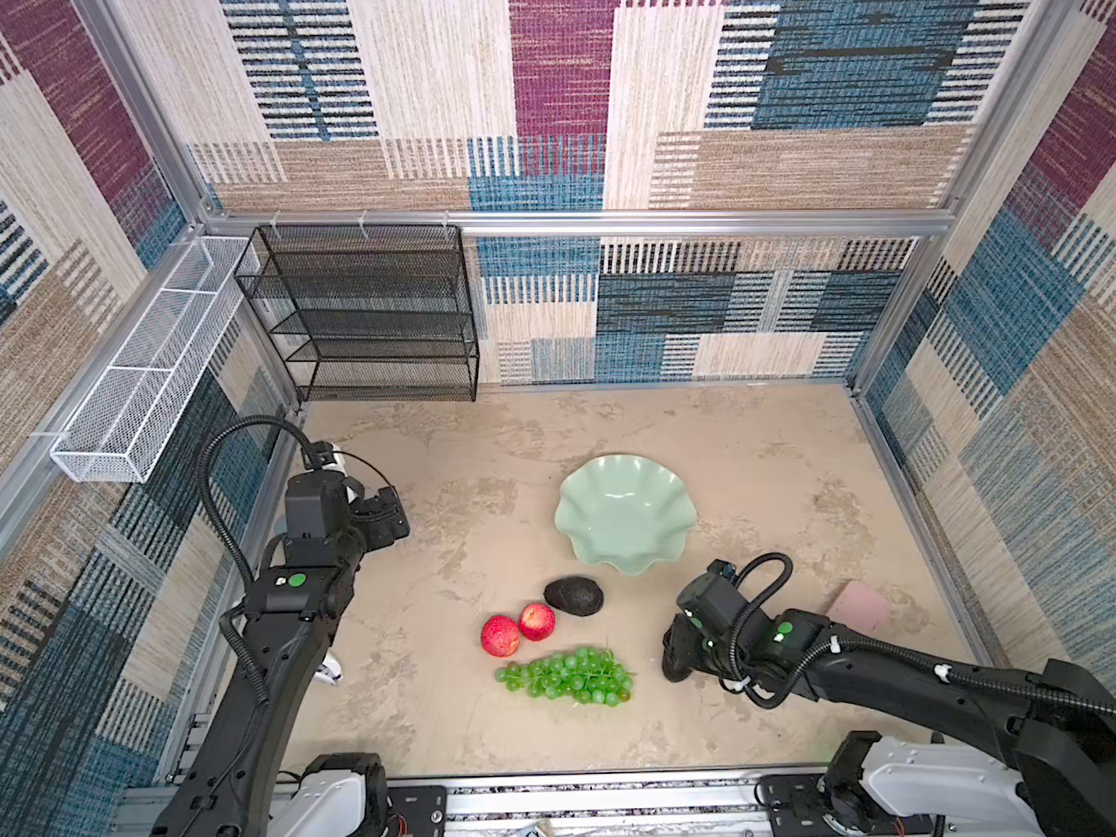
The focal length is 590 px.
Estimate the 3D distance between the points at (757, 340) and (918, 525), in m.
0.455
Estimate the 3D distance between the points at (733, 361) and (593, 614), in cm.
63.3
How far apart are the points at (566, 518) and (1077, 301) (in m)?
0.743
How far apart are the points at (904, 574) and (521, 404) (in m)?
0.748
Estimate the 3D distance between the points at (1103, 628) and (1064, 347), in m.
0.354
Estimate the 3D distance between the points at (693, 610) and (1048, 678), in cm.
31.7
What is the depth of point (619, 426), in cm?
117.5
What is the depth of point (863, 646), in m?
0.563
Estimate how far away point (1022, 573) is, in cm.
85.2
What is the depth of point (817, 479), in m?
1.085
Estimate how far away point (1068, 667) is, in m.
0.458
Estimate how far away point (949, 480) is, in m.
1.010
